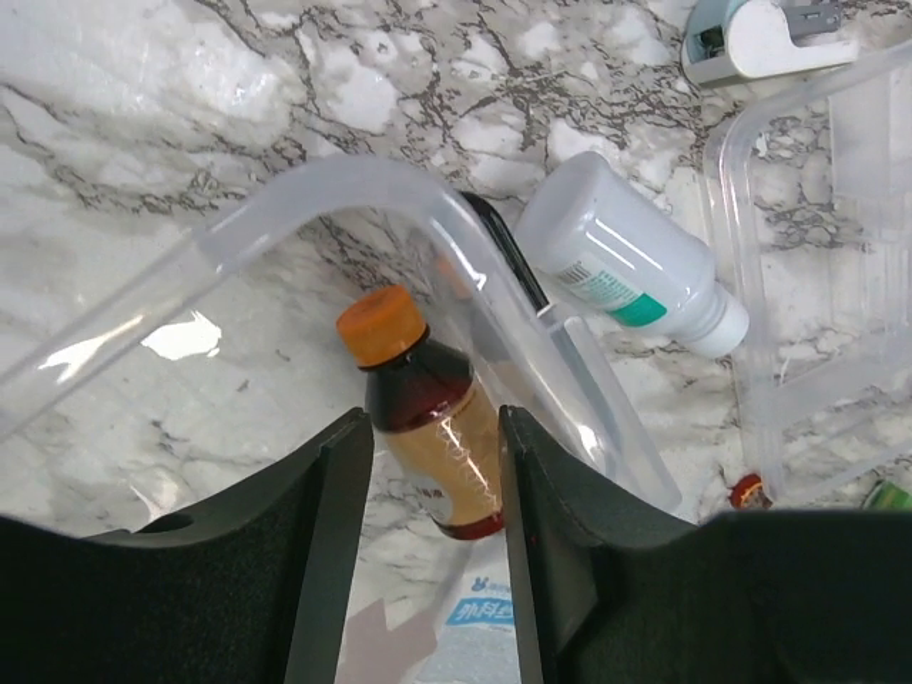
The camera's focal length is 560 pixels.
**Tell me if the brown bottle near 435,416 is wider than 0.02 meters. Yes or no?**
Yes

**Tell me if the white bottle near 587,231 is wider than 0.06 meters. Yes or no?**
No

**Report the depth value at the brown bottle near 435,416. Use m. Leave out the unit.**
0.192

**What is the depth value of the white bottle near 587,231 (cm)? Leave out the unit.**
18.7

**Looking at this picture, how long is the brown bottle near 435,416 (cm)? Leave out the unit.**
9.8

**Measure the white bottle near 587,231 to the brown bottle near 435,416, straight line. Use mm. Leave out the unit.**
81

